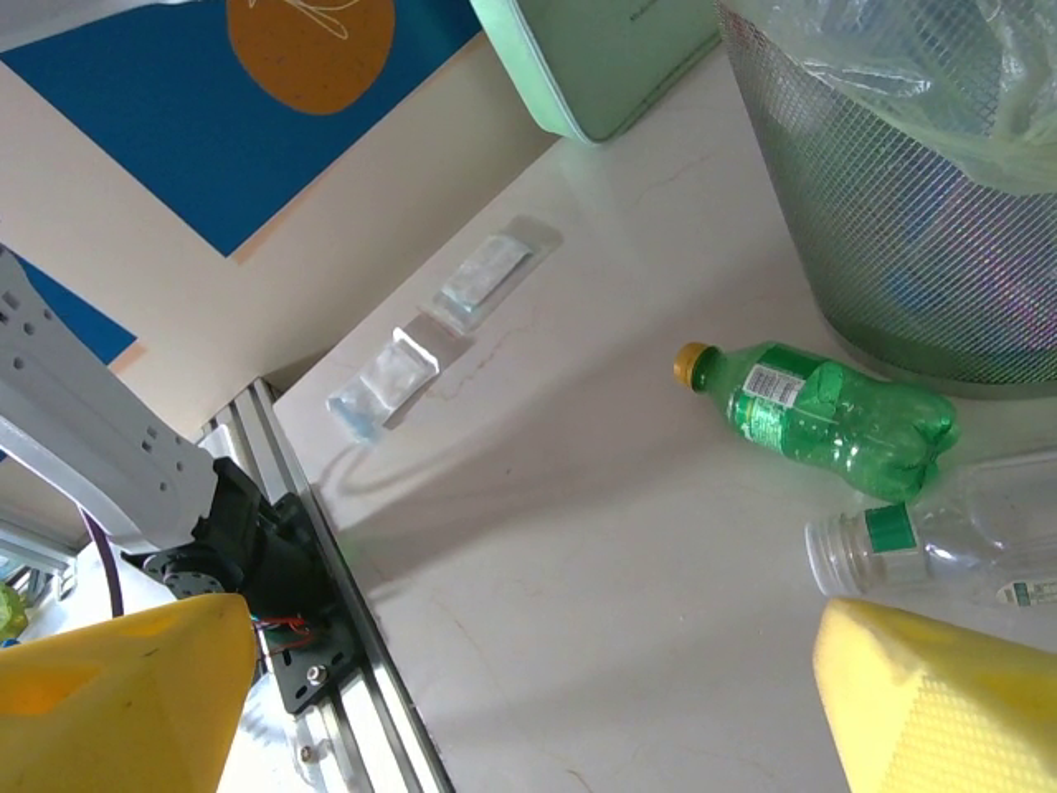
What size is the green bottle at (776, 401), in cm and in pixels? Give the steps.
Real size ≈ 15.4 cm
Edge pixels: (676, 368), (936, 455)
Size in pixels = sqrt((936 - 676)^2 + (455 - 368)^2) = 274 px
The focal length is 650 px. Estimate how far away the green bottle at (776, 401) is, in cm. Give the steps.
Distance from the camera = focal length * real size / size in pixels = 650 * 15.4 / 274 = 36.5 cm
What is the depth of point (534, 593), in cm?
42.7
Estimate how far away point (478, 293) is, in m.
0.635
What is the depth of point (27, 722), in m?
0.060
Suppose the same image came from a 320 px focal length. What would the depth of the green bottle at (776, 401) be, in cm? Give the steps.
Distance from the camera = focal length * real size / size in pixels = 320 * 15.4 / 274 = 18.0 cm
